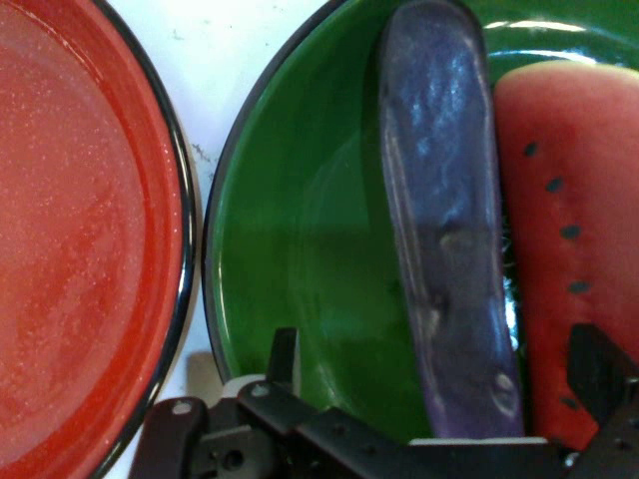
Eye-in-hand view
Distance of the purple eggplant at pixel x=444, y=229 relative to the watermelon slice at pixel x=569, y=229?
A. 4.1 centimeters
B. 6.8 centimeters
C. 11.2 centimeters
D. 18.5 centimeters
A.
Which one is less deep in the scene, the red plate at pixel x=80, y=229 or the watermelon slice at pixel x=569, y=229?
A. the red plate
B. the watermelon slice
B.
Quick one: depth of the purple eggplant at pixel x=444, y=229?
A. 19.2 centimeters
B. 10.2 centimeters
A.
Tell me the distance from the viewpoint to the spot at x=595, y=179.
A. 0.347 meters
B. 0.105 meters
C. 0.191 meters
C.
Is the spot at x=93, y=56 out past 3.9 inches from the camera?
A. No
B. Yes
B.
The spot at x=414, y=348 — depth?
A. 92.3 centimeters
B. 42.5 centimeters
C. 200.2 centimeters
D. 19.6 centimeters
D.
